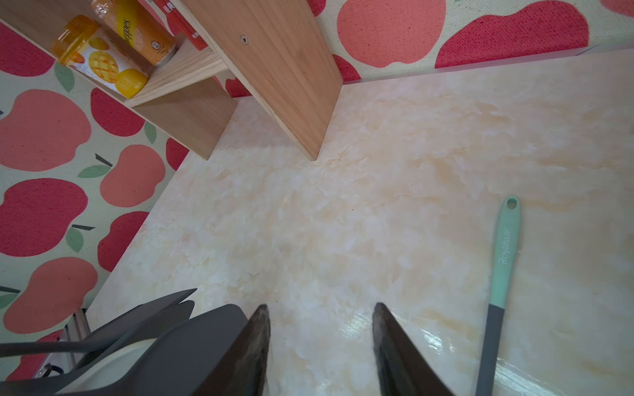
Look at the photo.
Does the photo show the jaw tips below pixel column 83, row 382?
No
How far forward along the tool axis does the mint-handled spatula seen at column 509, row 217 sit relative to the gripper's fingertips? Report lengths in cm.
13.6 cm
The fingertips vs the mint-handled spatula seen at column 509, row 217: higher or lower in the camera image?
Lower
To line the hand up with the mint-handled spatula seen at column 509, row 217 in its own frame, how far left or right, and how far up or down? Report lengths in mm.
Right by 199 mm and down by 40 mm
